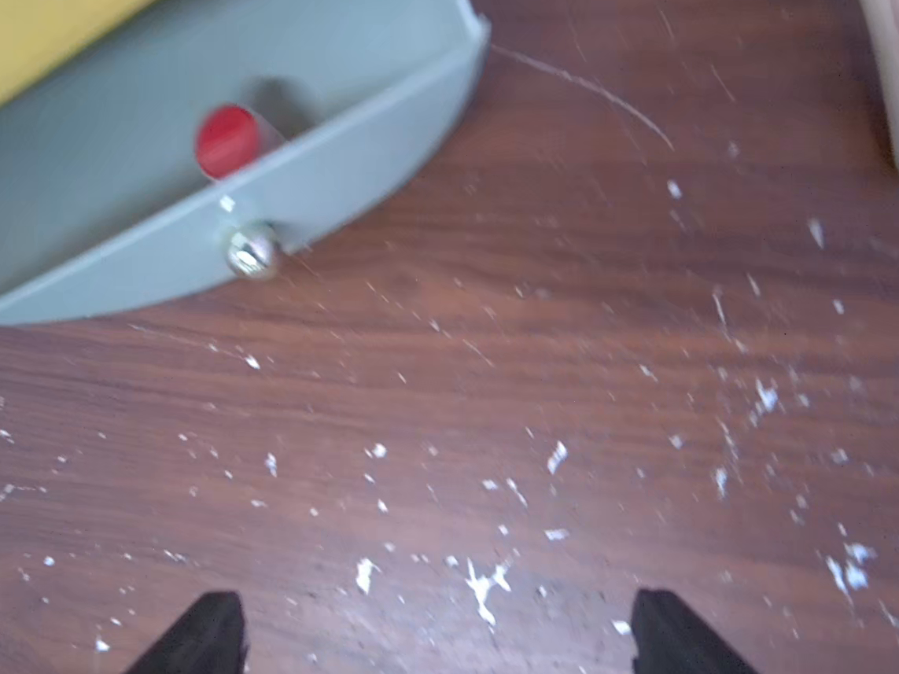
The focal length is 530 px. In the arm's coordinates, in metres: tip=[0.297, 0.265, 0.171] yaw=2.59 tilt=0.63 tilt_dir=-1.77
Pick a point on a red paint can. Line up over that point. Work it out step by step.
Red paint can: at (227, 140)
Where the gripper would land: (496, 483)
Gap right in the image ~ -0.105 m
Gap up in the image ~ 0.137 m
Image right, in the arm's axes = (cos(yaw), sin(yaw)) = (cos(2.59), sin(2.59)) = (-0.852, 0.524)
Image up, in the arm's axes = (-sin(yaw), cos(yaw)) = (-0.524, -0.852)
Move = gap right * image right + gap up * image up = -0.105 * (-0.852, 0.524) + 0.137 * (-0.524, -0.852) = (0.018, -0.172) m
New position = tip + move = (0.297, 0.265) + (0.018, -0.172) = (0.315, 0.093) m
Length of the move = sqrt(0.018**2 + (-0.172)**2) = 0.173 m
Lined up to begin with (within 0.02 m)? 0.173 >= 0.02, so no
